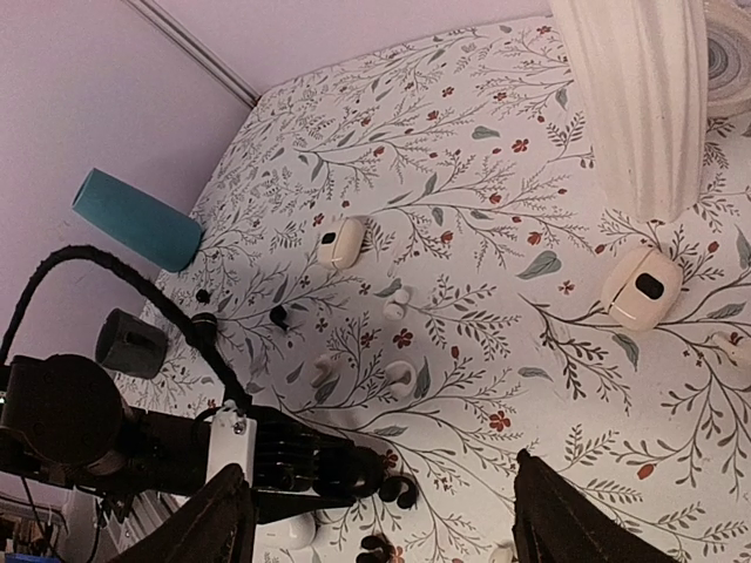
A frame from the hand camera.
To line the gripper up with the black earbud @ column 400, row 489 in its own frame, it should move 1.6 cm to the right and 15.7 cm down.
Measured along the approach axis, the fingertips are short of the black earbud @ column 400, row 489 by 10.6 cm.
